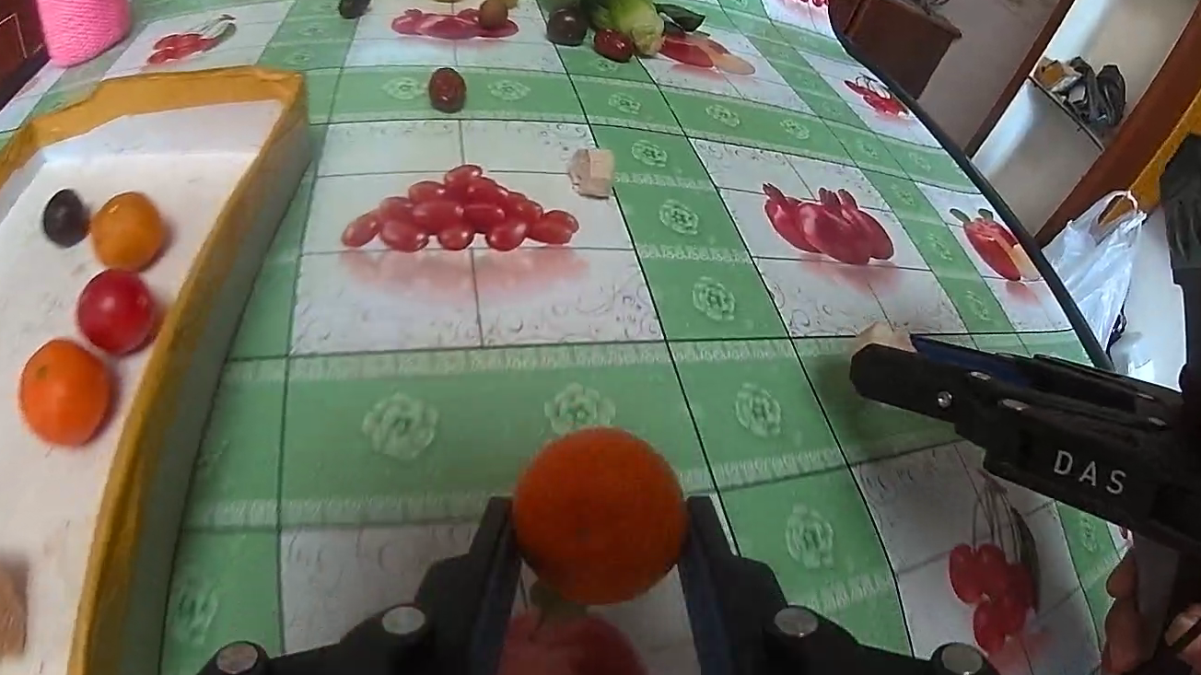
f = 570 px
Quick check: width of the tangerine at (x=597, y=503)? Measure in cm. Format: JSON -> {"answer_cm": 3.4}
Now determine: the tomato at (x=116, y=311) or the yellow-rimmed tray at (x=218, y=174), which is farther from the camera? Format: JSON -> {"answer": "yellow-rimmed tray"}
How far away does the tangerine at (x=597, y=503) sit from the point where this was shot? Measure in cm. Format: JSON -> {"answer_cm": 10.2}
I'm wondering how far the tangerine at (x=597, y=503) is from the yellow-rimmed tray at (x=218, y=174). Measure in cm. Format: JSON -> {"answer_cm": 22.8}
